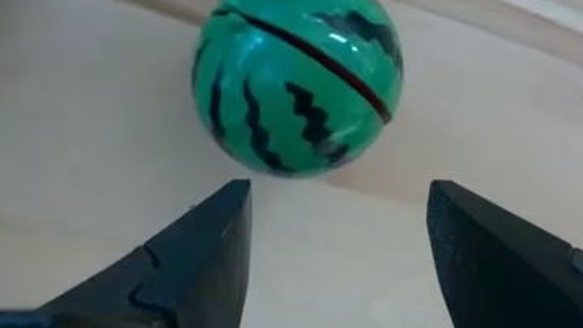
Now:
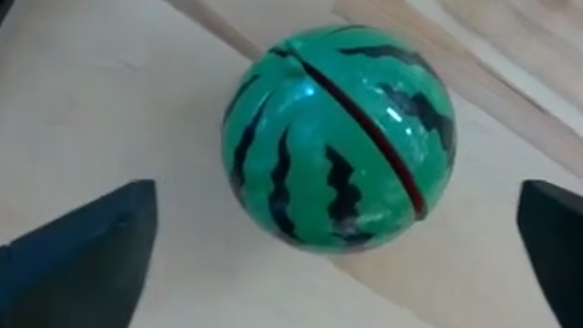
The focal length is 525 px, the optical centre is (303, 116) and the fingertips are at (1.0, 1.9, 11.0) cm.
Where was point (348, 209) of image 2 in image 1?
[320, 130]
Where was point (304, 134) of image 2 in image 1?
[263, 78]
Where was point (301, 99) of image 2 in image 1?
[253, 48]
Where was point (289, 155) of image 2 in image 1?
[256, 100]
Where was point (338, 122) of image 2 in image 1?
[289, 59]
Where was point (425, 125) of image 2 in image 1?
[365, 38]
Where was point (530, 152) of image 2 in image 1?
[475, 34]
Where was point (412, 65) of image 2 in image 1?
out of view
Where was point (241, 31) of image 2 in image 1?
[184, 3]
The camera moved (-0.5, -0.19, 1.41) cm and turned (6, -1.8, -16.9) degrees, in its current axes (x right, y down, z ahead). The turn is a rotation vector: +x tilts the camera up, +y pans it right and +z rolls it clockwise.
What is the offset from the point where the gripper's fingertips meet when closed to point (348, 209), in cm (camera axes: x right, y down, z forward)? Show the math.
Same point in image 1: (320, 130)
Lens distortion: small
With the camera's turn undone = (320, 130) rotated by (-6, 1.8, 16.9) degrees = (324, 191)
Parallax in x = 324 - 348 = -24 px
Pixels from centre = 324 - 303 = 21 px
Depth = (focal length × move right - pixels from centre × move ahead) / parallax = (525 × (-0.5) - 21 × 1.41) / (-24) = (-262.5 - 29.61) / (-24) = -292.11 / (-24) = 12.2 cm
Right of the camera = (x - centre x) × depth / focal length = (348 - 303) × 12.2 / 525 = 1.0 cm
Down from the camera = (y - centre y) × depth / focal length = (209 - 116) × 12.2 / 525 = 2.2 cm
From the fingertips = (right, down, depth) - fingertips = (1.0, 2.2, 12.2) - (1.0, 1.9, 11.0) = (0.0, 0.3, 1.2) cm
Would closing now pinch that exact spot? maybe
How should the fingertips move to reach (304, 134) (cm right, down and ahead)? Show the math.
Same point in image 1: (263, 78)
Lens distortion: small
With the camera's turn undone = (263, 78) rotated by (-6, 1.8, 16.9) degrees = (284, 125)
Parallax in x = 284 - 304 = -20 px
Pixels from centre = 284 - 303 = -19 px
Depth = (focal length × move right - pixels from centre × move ahead) / parallax = (525 × (-0.5) - (-19) × 1.41) / (-20) = (-262.5 - (-26.79)) / (-20) = -235.71 / (-20) = 11.8 cm
Right of the camera = (x - centre x) × depth / focal length = (304 - 303) × 11.8 / 525 = 0.0 cm
Down from the camera = (y - centre y) × depth / focal length = (134 - 116) × 11.8 / 525 = 0.4 cm
From the fingertips = (right, down, depth) - fingertips = (0.0, 0.4, 11.8) - (1.0, 1.9, 11.0) = (-1.0, -1.5, 0.8) cm
Would closing now pinch that exact spot? maybe
